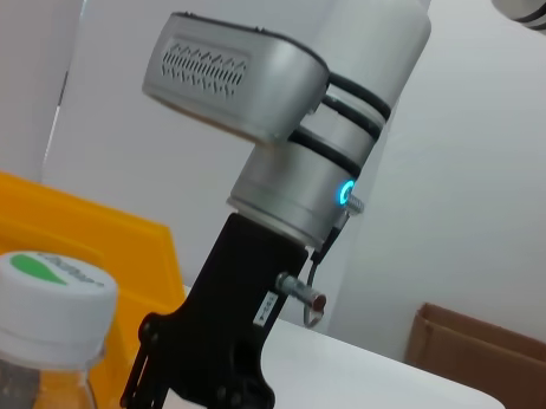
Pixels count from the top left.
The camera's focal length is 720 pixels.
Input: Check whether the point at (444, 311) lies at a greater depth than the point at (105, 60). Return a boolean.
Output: true
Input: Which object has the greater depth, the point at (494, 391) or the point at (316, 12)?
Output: the point at (494, 391)
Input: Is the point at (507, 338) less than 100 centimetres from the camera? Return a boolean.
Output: false
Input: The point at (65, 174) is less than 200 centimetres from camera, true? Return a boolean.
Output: true
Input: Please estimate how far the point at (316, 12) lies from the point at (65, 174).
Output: 37 centimetres
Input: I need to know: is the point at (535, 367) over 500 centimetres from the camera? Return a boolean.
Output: false
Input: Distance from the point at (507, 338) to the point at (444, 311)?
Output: 22 centimetres
